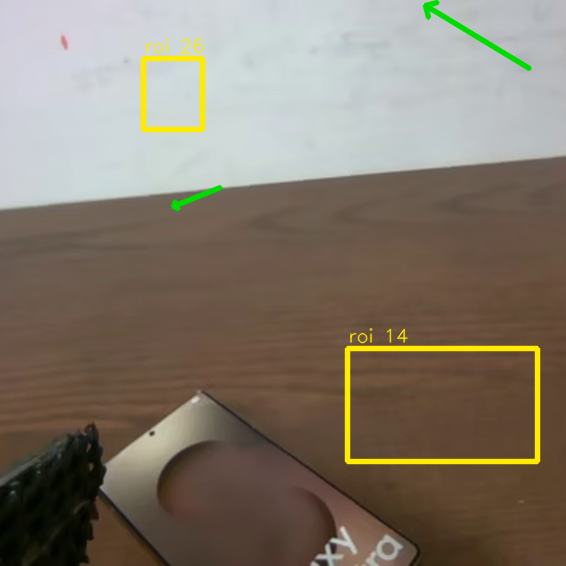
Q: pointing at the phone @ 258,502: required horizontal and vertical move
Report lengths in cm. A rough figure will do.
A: left by 5 cm / down by 14 cm
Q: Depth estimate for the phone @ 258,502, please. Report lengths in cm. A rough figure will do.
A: ~25 cm
